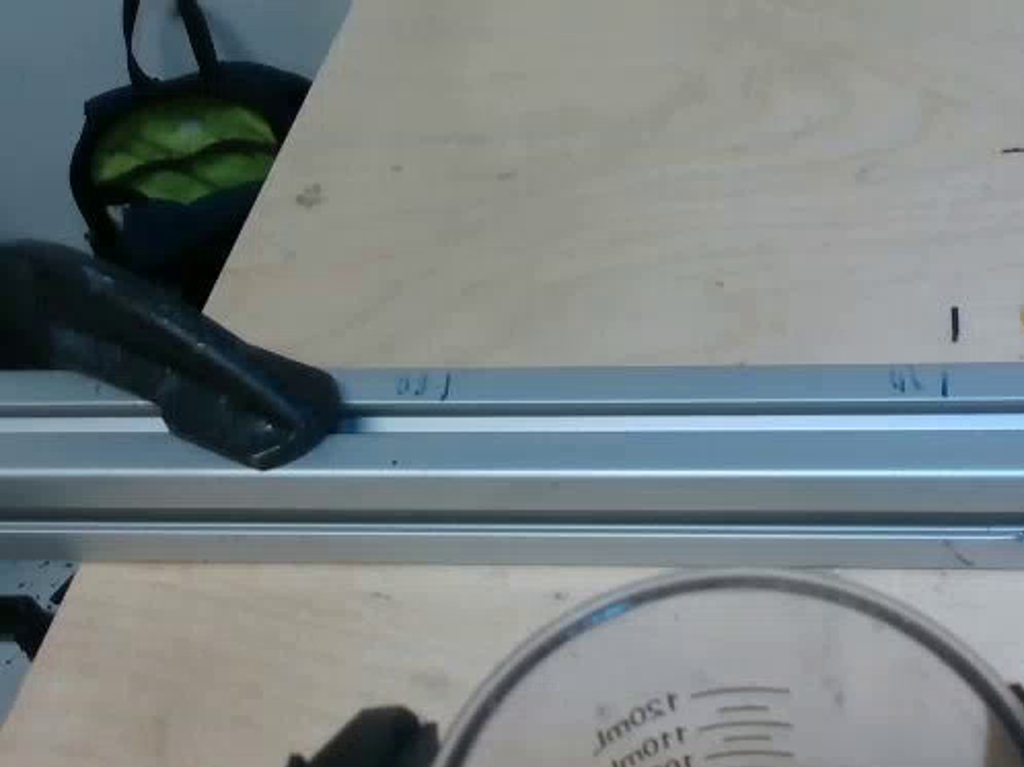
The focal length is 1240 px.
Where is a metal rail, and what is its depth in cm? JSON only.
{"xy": [975, 463], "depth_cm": 23.1}
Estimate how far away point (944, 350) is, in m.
0.288
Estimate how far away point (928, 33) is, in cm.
37.0
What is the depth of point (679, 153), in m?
0.345
